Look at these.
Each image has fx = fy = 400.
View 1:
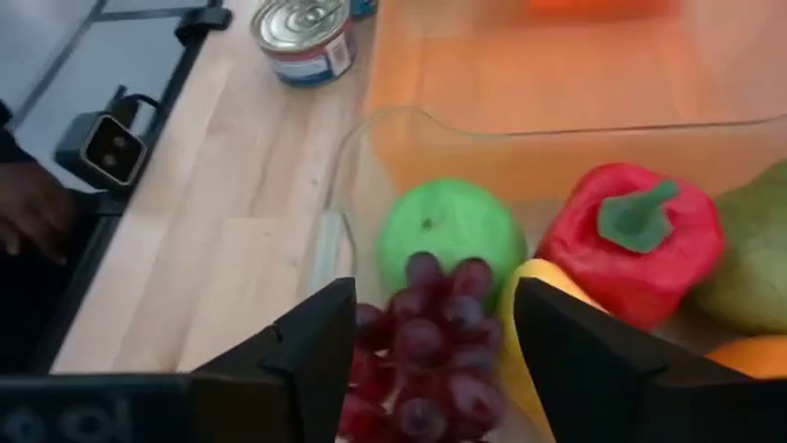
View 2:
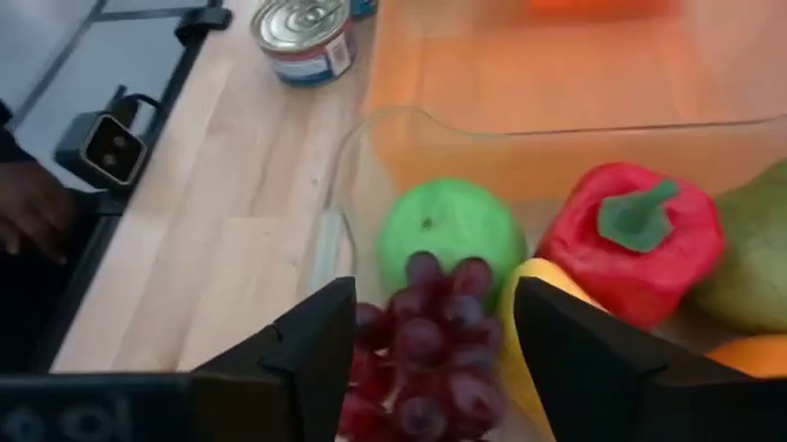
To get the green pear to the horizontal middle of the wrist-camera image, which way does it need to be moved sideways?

left

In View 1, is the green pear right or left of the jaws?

right

